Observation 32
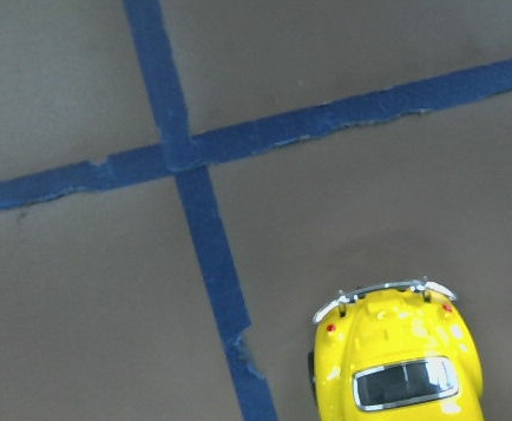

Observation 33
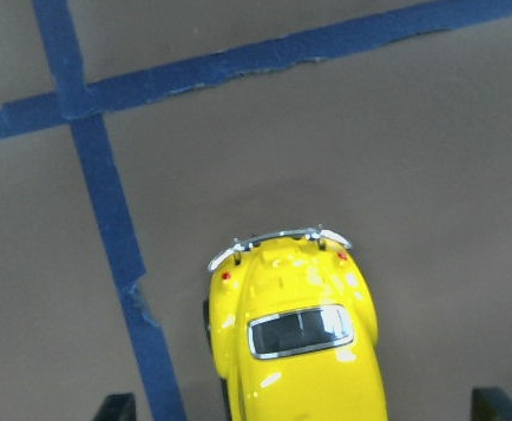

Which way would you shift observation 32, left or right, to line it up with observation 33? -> Left
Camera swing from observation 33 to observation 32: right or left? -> Left
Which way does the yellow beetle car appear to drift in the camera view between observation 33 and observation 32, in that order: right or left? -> Right
